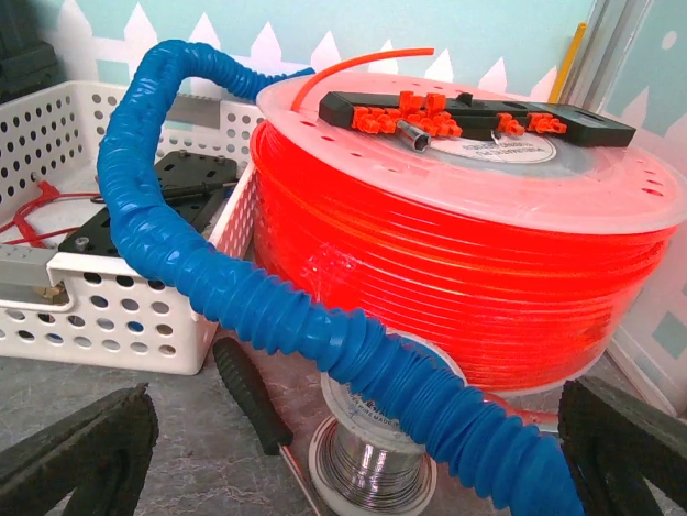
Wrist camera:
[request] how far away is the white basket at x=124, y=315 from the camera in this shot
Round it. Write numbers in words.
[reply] twenty-one centimetres
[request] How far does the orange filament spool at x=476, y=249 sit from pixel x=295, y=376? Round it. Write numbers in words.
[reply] thirteen centimetres
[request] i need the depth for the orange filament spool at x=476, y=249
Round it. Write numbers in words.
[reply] twenty centimetres
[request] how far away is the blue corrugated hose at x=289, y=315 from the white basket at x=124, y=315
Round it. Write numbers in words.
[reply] eleven centimetres
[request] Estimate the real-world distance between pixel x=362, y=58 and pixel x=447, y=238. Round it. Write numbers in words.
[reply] twenty centimetres
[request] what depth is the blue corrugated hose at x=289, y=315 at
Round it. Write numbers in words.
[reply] fifteen centimetres
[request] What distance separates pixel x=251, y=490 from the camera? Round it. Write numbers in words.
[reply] nineteen centimetres
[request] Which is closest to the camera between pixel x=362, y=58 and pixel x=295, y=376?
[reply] pixel x=295, y=376
